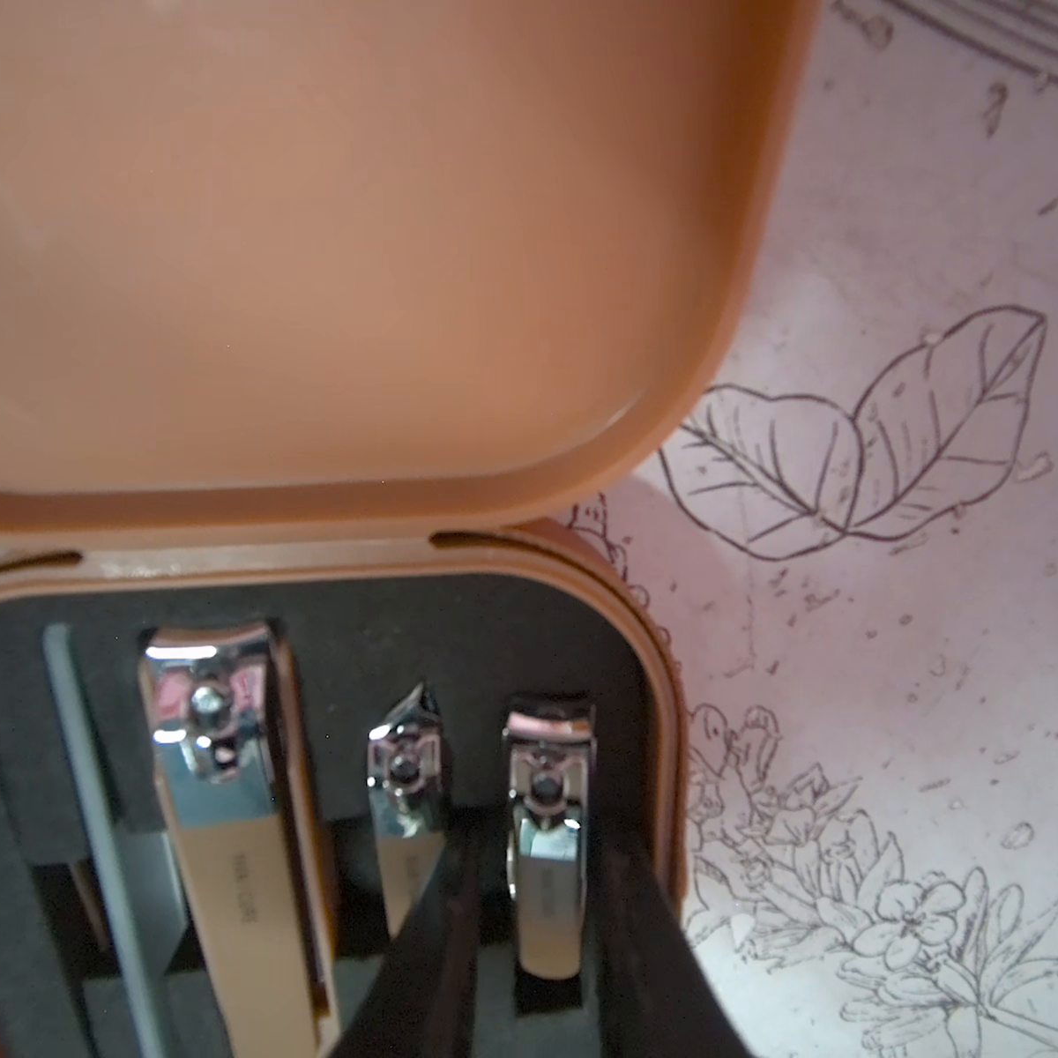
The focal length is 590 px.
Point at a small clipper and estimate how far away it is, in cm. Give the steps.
Location: (547, 729)
Opposite edges: (509, 839), (587, 839)
Size in pixels = 587 - 509 = 78 px
True size ≈ 1.1 cm
Distance = focal length × true size / size in pixels = 590 × 1.1 / 78 = 8.3 cm
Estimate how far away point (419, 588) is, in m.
0.077
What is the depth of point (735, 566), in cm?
9.9
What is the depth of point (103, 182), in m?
0.063
